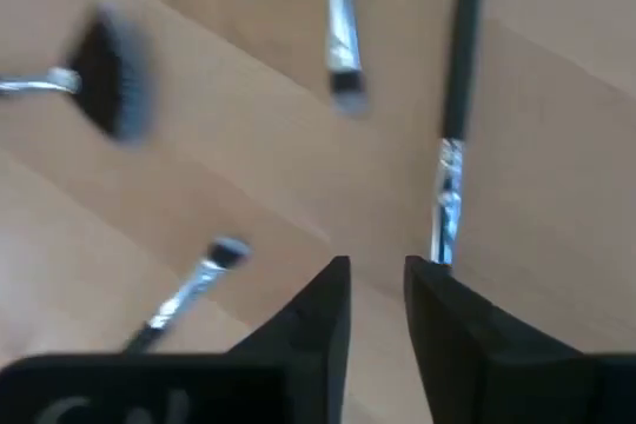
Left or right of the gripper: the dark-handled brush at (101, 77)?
left
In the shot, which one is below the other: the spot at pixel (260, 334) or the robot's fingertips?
the spot at pixel (260, 334)
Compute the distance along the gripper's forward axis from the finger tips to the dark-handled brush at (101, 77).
67 millimeters
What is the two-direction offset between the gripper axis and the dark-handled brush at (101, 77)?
111 millimeters left, then 53 millimeters up
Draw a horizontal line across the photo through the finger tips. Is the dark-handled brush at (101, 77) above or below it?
above
